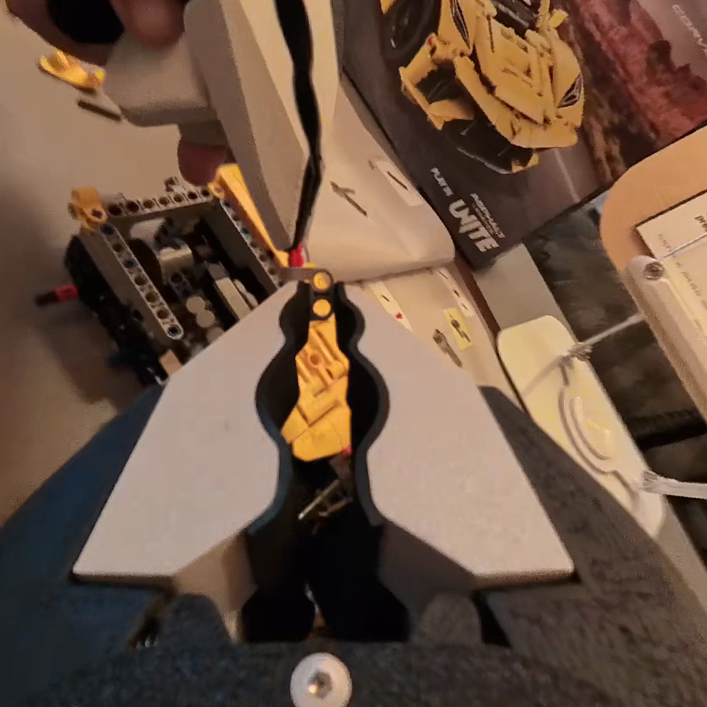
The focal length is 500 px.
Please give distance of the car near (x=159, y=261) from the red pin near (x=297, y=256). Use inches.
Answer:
A straight line from the car near (x=159, y=261) to the red pin near (x=297, y=256) would be 4.2 inches long.
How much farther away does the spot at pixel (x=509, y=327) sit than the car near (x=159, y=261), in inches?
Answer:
The front-to-back separation from the car near (x=159, y=261) back to the spot at pixel (x=509, y=327) is 10.2 inches.
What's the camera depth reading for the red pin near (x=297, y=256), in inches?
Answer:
The distance from the camera to the red pin near (x=297, y=256) comes out to 5.7 inches.
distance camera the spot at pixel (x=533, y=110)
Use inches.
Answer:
The depth of the spot at pixel (x=533, y=110) is 16.1 inches.
